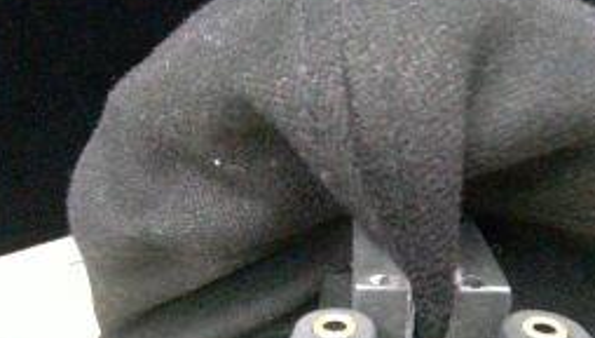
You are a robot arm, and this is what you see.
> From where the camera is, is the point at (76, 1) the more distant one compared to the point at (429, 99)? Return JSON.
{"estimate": true}
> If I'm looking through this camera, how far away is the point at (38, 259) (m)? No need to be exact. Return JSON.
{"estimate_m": 1.35}
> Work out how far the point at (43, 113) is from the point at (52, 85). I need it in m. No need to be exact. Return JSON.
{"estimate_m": 0.07}
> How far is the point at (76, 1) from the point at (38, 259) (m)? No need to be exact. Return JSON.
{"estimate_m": 0.67}
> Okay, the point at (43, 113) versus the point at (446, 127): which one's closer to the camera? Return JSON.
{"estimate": "point at (446, 127)"}
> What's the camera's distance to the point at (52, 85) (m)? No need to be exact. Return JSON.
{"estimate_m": 1.09}
